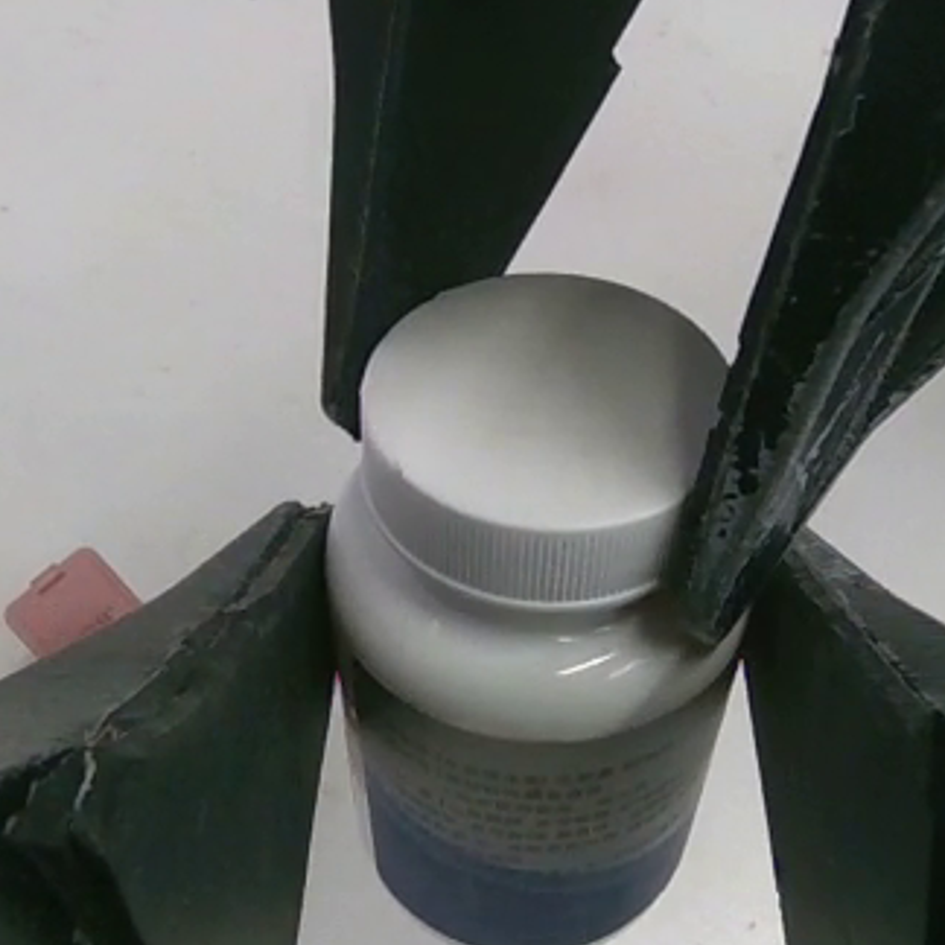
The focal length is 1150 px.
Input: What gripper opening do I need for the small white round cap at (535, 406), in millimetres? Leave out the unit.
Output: 35
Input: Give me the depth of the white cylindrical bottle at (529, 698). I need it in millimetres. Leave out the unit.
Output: 116
